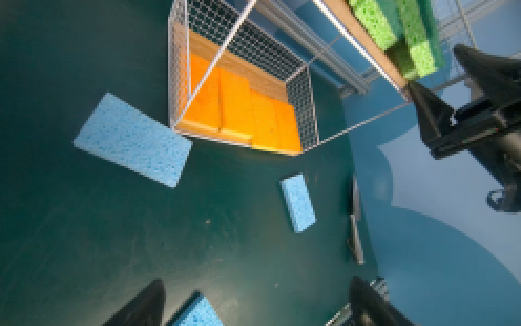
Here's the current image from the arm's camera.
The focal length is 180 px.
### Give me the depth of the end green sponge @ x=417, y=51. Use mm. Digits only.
186

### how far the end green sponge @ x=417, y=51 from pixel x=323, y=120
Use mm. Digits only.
430

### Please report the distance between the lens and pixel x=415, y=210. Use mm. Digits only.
606

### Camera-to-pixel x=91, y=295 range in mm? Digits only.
197

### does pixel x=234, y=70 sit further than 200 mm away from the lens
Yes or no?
yes

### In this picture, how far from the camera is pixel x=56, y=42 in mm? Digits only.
220

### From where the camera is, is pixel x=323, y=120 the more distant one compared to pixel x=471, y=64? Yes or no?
yes

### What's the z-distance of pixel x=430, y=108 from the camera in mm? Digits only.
240

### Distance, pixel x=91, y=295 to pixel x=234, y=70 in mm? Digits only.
402

